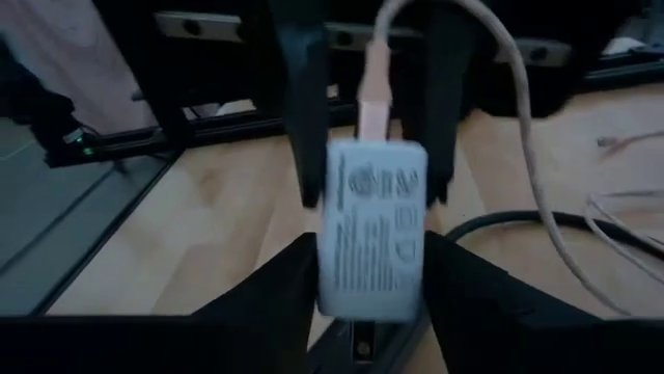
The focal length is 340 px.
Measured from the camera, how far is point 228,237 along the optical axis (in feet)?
1.133

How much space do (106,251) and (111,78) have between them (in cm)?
203.0

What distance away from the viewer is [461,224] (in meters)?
0.288

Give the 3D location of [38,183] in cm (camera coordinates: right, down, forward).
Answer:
(-212.7, -4.0, 237.8)

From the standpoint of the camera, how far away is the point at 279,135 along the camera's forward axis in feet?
1.664

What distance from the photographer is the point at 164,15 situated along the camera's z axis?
127 mm

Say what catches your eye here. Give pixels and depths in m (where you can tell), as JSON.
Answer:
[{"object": "light plug", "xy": [375, 99], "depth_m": 0.091}, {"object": "thin pale USB cable", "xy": [527, 136]}, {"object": "small white charger block", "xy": [375, 229], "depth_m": 0.086}]

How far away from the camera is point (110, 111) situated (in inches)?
80.32

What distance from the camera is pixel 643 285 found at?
0.222 meters

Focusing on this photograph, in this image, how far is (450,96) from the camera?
8.3cm

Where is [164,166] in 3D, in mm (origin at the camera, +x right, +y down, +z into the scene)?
(-258, -33, 504)

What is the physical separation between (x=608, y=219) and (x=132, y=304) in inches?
16.23

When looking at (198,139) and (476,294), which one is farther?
(198,139)

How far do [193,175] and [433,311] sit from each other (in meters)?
0.439

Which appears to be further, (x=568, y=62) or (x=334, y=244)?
(x=568, y=62)

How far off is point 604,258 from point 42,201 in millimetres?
2849

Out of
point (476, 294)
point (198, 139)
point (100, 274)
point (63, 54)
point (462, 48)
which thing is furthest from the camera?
point (63, 54)

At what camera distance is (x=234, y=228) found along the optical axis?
0.356 metres
